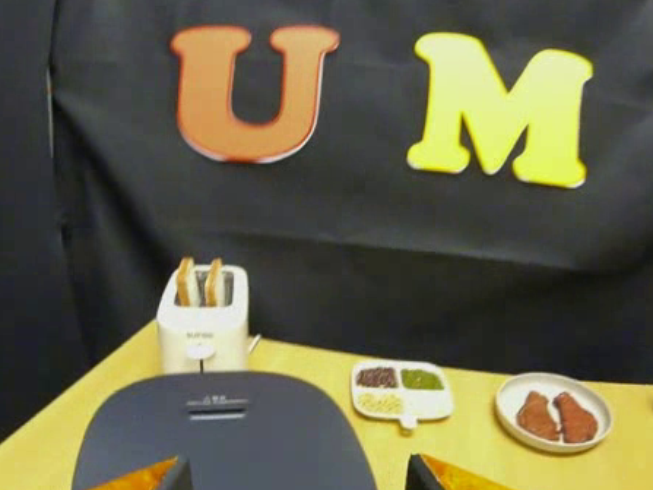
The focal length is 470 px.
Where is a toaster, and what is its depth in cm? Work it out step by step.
Position in the image: (205, 326)
Edges: (157, 320), (247, 317)
Apparent span = √((247 − 157)² + (320 − 317)²) = 90 px
Actual span ≈ 12.1 cm
Distance from the camera = focal length × actual span / apparent span = 470 × 12.1 / 90 = 63.2 cm
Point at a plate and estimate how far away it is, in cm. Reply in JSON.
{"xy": [535, 382], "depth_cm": 71.6}
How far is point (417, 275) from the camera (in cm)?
89.3
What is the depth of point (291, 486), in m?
0.27
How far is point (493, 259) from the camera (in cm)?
85.0
